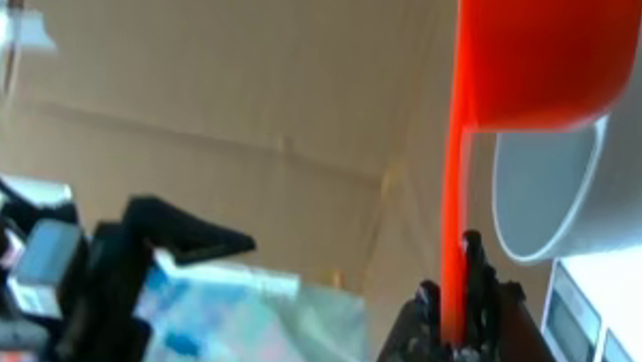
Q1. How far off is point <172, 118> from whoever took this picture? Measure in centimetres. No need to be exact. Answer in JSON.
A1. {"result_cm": 111}

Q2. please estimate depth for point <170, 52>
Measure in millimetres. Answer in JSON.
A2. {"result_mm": 1078}

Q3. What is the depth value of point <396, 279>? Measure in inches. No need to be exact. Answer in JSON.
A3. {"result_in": 37}

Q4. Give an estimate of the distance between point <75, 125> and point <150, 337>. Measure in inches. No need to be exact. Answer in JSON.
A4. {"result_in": 27}

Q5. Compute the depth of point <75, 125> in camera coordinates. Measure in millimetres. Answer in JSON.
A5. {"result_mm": 1127}

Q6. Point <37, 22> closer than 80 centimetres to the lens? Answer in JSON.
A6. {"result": false}

